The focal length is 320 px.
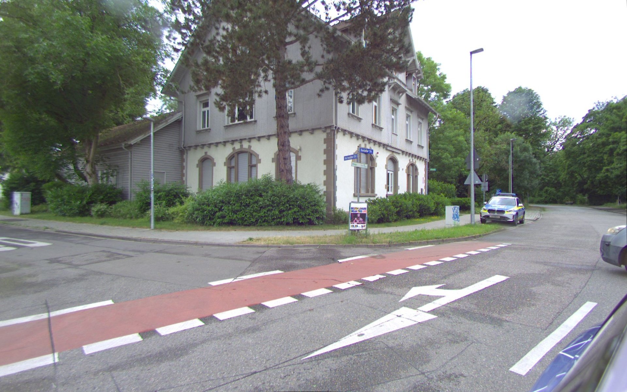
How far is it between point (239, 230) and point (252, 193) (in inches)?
67.9

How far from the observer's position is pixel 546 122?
54.7 metres

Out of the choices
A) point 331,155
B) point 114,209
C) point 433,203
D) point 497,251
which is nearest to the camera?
point 497,251

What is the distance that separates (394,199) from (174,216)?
37.1 feet

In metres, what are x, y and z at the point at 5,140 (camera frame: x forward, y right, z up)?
(20.04, -18.80, 3.06)

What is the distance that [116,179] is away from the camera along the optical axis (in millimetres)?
22298

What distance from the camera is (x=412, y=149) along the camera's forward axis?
25.8 m

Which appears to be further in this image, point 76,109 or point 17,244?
point 76,109

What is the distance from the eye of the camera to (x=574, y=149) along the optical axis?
72243 millimetres

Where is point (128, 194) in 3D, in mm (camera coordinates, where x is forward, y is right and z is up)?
(20980, -11705, -158)

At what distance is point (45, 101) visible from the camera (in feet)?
55.2

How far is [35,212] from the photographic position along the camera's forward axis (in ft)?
76.4

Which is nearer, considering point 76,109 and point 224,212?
point 224,212

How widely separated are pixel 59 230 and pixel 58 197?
8.19 meters

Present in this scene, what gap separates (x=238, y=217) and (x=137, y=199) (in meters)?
6.83

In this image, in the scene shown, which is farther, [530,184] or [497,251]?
[530,184]

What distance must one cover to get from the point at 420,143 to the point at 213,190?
18.8m

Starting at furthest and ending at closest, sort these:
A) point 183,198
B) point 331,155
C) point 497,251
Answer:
point 331,155
point 183,198
point 497,251

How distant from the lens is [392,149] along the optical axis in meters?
22.7

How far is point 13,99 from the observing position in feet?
53.7

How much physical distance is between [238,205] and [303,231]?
2979mm

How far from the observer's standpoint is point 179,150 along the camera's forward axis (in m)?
23.8

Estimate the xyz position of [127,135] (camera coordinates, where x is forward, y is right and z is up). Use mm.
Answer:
(23038, -12896, 3912)
